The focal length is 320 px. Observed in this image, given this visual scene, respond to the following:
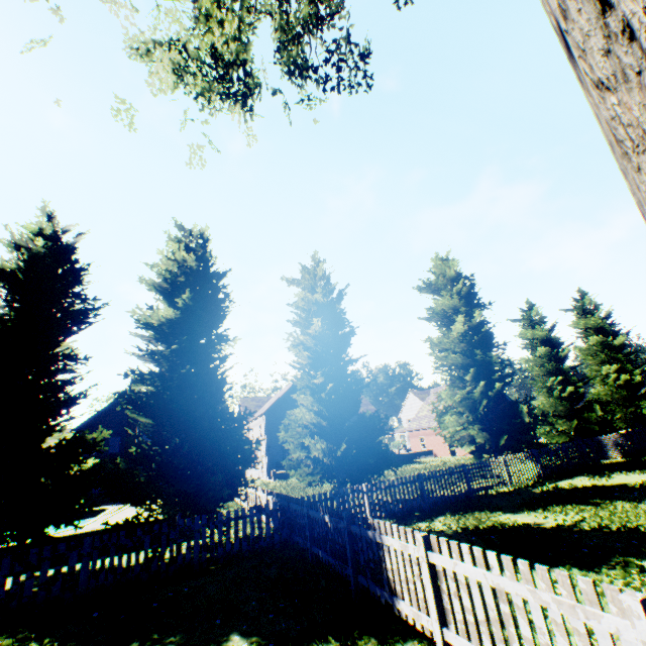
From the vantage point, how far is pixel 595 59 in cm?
110

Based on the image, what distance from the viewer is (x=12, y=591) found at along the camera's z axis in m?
7.09

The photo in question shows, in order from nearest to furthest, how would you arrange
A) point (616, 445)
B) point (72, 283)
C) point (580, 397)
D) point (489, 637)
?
1. point (489, 637)
2. point (72, 283)
3. point (616, 445)
4. point (580, 397)

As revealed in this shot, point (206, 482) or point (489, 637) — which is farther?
point (206, 482)

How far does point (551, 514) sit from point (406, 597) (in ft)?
25.5

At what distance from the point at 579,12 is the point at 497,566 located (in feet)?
14.4

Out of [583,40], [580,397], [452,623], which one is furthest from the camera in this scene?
[580,397]

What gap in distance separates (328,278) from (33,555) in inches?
569

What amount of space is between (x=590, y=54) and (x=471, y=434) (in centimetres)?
1973

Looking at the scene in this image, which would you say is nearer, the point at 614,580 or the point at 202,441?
the point at 614,580

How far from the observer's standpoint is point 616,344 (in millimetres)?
24625

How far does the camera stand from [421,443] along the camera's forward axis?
146ft

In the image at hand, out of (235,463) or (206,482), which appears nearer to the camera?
(206,482)

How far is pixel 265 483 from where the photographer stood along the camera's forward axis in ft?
99.3

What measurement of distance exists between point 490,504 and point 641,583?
718 centimetres

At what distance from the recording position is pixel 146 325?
1172cm

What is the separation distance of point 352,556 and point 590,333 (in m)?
29.8

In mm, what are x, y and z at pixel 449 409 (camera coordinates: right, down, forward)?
(7881, 5369, 20094)

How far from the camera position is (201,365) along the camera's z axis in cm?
1229

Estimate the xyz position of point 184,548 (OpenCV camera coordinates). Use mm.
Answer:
(-4800, 7803, 11172)

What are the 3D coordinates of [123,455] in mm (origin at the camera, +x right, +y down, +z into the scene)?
(-20483, 13638, 33188)

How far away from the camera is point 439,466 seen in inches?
1022

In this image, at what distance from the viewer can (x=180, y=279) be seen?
41.7 ft
